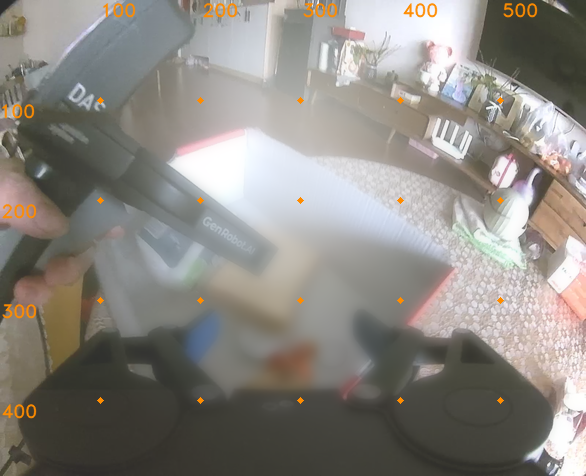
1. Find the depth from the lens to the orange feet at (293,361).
about 21.9 centimetres
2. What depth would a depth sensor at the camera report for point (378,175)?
about 47.2 centimetres
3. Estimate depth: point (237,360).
about 22.8 centimetres
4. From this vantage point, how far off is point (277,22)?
about 202.6 centimetres
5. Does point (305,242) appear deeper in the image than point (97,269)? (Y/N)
Y
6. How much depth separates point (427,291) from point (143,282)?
about 6.1 centimetres
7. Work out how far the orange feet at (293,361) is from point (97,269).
about 17.0 centimetres
